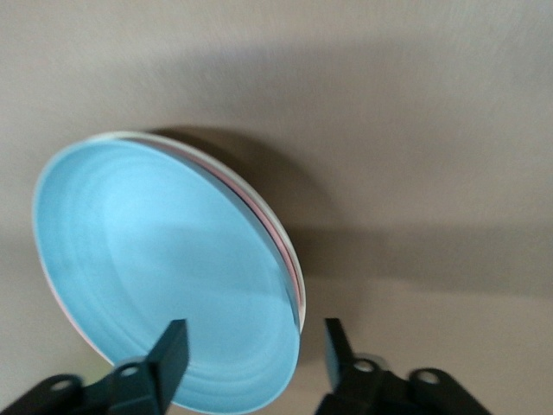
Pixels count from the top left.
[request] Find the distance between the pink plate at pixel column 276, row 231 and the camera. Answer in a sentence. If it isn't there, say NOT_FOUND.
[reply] In camera coordinates, the pink plate at pixel column 276, row 231 has a depth of 17.6 centimeters.
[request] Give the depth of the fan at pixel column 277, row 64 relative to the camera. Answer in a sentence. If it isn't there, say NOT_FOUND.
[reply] NOT_FOUND
